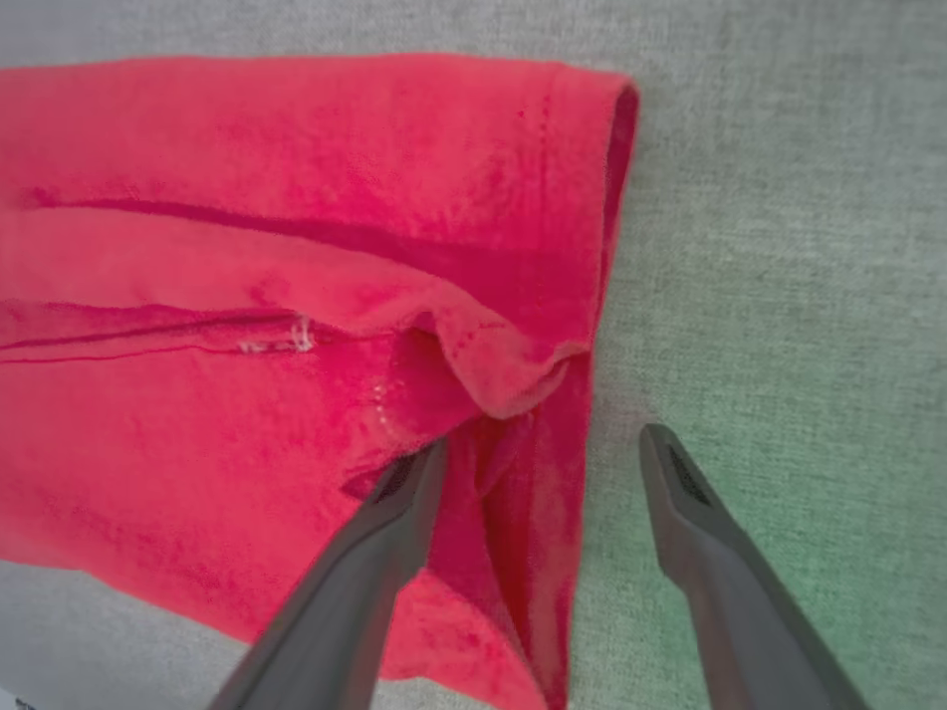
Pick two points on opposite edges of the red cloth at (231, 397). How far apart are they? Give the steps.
Physical size ≈ 15.5 cm
Edge pixels: (205, 622), (272, 58)
Apparent size = sqrt((272 - 205)^2 + (622 - 58)^2) = 568 px
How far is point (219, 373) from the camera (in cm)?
13.4
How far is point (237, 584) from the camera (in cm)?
14.0
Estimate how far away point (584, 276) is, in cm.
10.4
